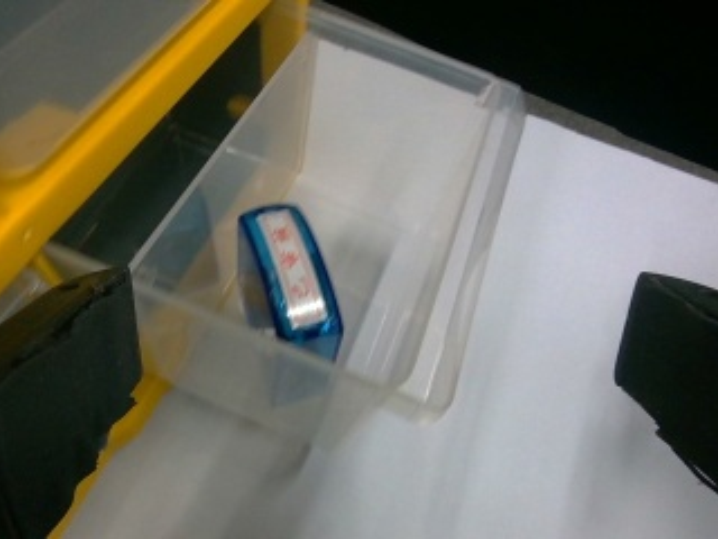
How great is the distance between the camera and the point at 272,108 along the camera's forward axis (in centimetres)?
16.0

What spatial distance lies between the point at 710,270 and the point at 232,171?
0.264 m

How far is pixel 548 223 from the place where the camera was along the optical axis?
0.275 m

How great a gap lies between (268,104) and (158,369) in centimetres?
9.4

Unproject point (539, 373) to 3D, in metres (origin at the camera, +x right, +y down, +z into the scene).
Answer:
(0.082, 0.048, 0.226)

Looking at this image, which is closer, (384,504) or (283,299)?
(283,299)

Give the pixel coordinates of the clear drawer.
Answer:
(440,225)

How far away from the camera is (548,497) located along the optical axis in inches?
7.81

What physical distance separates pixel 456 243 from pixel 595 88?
3.942 ft

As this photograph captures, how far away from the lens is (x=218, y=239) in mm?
156

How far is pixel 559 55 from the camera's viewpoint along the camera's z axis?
1.102 metres

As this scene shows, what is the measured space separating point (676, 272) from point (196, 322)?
0.864ft

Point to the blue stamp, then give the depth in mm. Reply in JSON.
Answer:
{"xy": [290, 281], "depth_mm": 138}

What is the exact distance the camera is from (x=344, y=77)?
185mm

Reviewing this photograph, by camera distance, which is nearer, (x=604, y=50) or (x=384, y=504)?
(x=384, y=504)

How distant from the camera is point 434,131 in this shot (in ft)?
0.632

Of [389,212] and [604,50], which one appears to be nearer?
[389,212]

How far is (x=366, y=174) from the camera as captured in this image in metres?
0.227

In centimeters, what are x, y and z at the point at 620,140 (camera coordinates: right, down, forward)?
(63.2, -31.3, 121.2)
